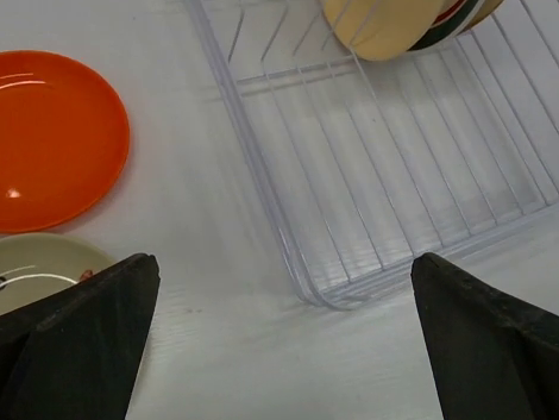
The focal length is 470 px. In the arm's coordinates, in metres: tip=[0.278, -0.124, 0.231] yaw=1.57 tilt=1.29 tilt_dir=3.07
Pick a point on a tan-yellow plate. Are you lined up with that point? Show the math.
Tan-yellow plate: pixel (377, 17)
Where the gripper would land if lowered straight down: (232, 339)
Error right in the picture ≈ 0.103 m
Error up in the picture ≈ 0.255 m
Picture right, in the arm's axes = (cos(yaw), sin(yaw)) = (cos(1.57), sin(1.57)) = (0.001, 1.000)
Picture up, in the arm's axes = (-sin(yaw), cos(yaw)) = (-1.000, 0.001)
Move = error right * picture right + error up * picture up = 0.103 * (0.001, 1.000) + 0.255 * (-1.000, 0.001) = (-0.255, 0.103) m
Target = tip + move = (0.278, -0.124) + (-0.255, 0.103) = (0.023, -0.021) m
Length of the move = sqrt((-0.255)^2 + 0.103^2) = 0.275 m
Lined up (within 0.02 m)? 0.275 >= 0.02, so no
